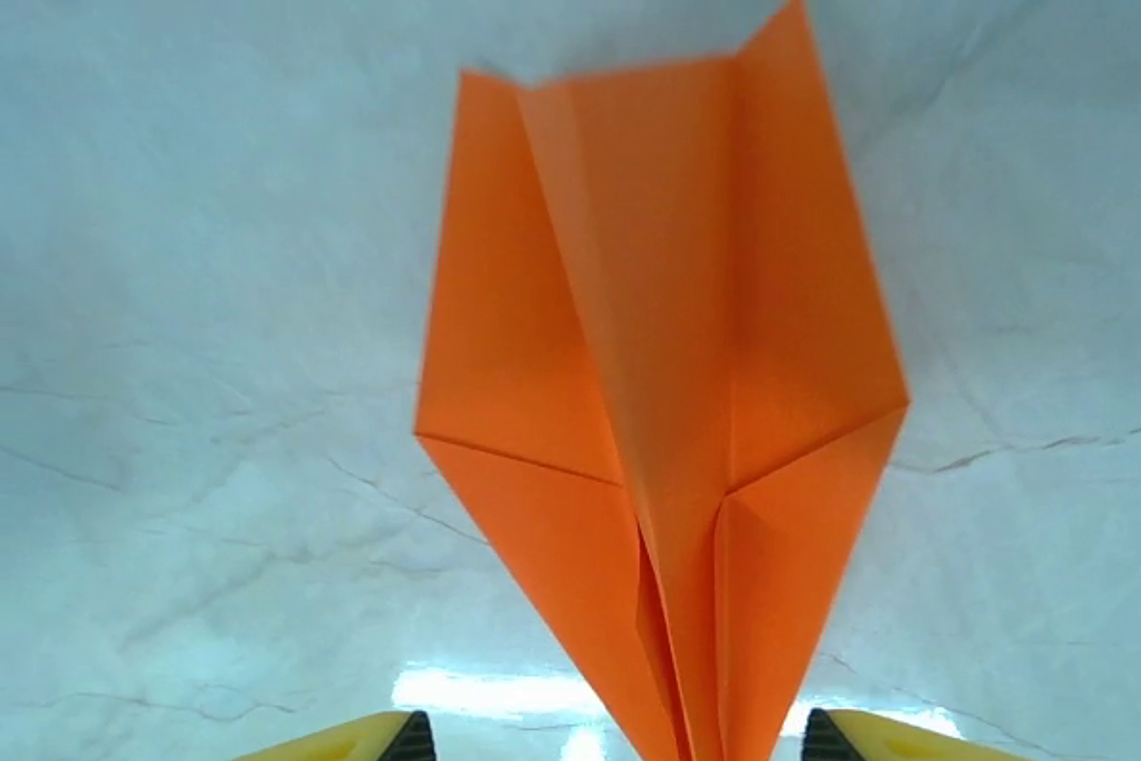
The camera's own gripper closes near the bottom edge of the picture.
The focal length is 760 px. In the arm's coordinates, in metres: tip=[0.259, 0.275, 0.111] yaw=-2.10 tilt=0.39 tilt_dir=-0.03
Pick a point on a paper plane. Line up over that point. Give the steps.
Paper plane: at (663, 442)
Going straight down, the gripper lands at: (677, 592)
Error right in the image ~ -0.003 m
Error up in the image ~ 0.032 m
Image right, in the arm's axes = (cos(yaw), sin(yaw)) = (cos(-2.10), sin(-2.10)) = (-0.505, -0.863)
Image up, in the arm's axes = (-sin(yaw), cos(yaw)) = (0.863, -0.505)
Move = error right * image right + error up * image up = -0.003 * (-0.505, -0.863) + 0.032 * (0.863, -0.505) = (0.029, -0.014) m
Target = tip + move = (0.259, 0.275) + (0.029, -0.014) = (0.288, 0.261) m
Distance to move = sqrt(0.029**2 + (-0.014)**2) = 0.032 m
Lined up already (within 0.02 m)? 0.032 >= 0.02, so no
